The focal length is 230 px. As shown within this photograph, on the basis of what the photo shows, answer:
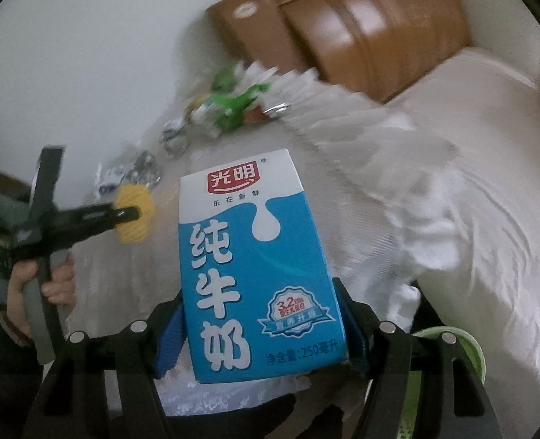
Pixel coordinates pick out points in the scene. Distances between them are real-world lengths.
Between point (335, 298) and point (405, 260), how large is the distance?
4.59 inches

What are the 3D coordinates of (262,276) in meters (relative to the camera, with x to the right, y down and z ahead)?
(-0.003, 0.023, 0.089)

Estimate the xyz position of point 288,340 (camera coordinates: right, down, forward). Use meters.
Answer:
(0.007, 0.045, 0.076)

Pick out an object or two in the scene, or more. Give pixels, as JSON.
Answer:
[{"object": "pale bed", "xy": [485, 157]}]

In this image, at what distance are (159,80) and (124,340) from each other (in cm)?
61.2

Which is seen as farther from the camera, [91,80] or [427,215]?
[91,80]

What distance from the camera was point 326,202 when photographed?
0.679ft

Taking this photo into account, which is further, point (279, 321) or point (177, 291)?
point (177, 291)

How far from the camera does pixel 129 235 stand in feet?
0.850

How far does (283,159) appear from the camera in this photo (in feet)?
0.379

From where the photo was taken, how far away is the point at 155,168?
1.265 feet

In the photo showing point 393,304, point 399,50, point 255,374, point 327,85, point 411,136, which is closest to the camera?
point 255,374

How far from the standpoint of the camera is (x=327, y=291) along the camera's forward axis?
83mm

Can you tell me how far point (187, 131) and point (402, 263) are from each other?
42.0 centimetres

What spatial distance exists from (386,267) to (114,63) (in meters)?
0.663

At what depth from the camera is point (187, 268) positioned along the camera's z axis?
94 mm

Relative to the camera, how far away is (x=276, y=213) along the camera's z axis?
3.99 inches

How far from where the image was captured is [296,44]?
0.446 m
